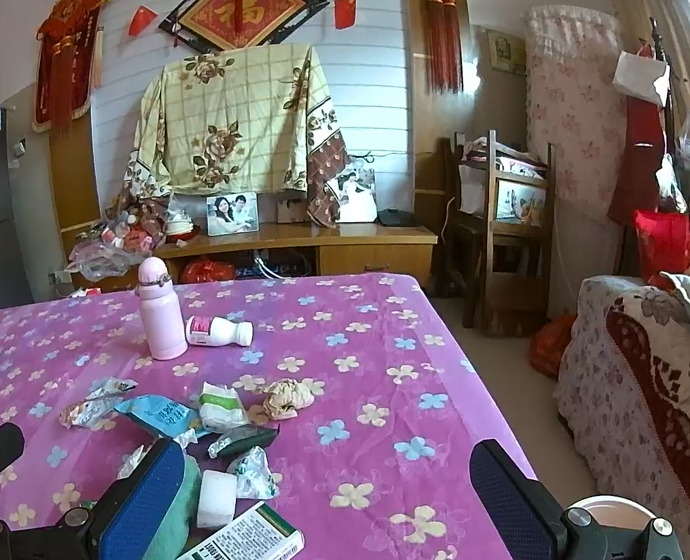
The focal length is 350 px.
Along the optical axis, the point at (512, 102) is offset behind the point at (557, 513) by 1.6m.
The point at (155, 179) lies at a distance from the point at (550, 259) of about 1.9m.
The photo places the point at (407, 495) at a depth of 0.3m.
The point at (273, 456) has a depth from the camera of 0.3m.
Looking through the camera, the point at (410, 260) is about 1.6m away.
